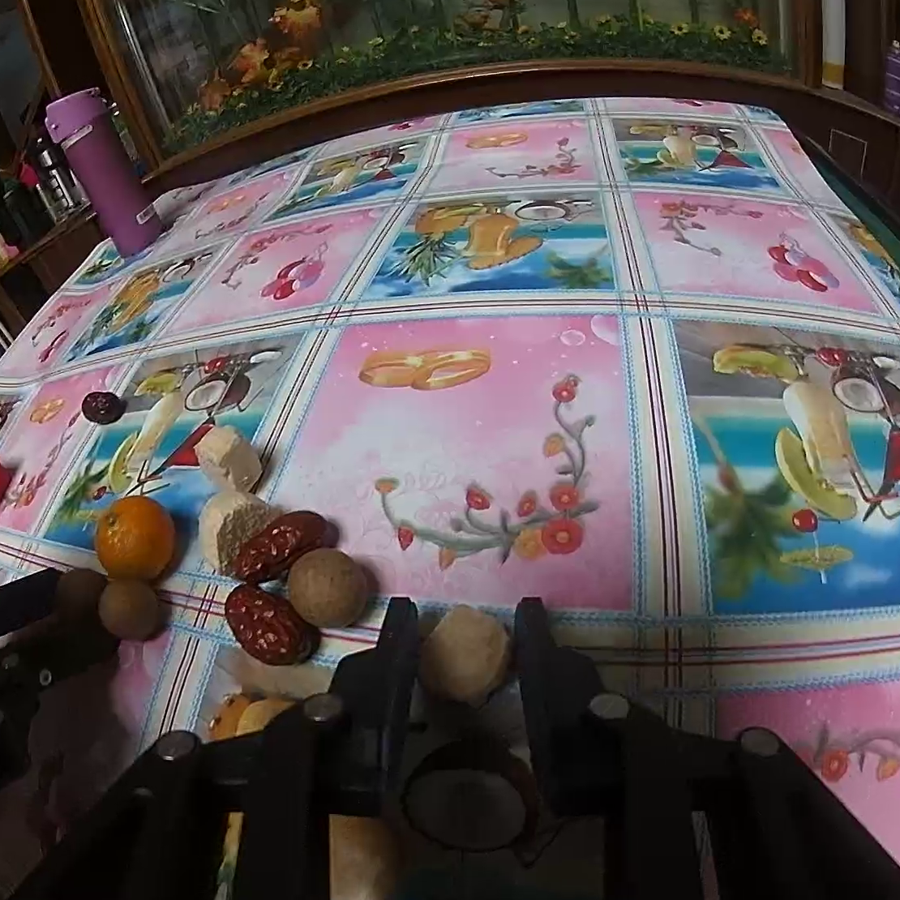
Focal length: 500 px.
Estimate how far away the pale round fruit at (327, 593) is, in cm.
13.3
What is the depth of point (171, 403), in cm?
22.0
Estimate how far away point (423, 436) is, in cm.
17.4
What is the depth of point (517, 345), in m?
0.19
